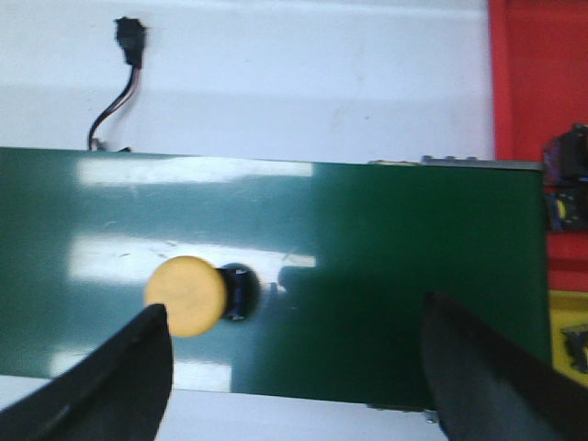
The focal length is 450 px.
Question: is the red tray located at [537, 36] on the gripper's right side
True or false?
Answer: True.

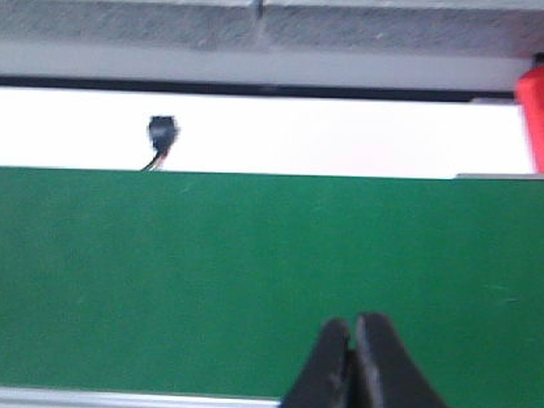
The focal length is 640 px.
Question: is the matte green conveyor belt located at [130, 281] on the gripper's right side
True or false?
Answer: False.

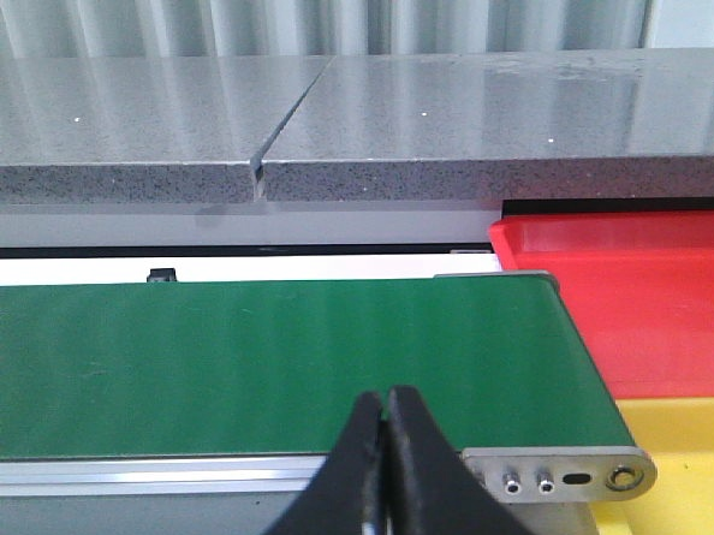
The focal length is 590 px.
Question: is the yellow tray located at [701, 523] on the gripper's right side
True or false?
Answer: True.

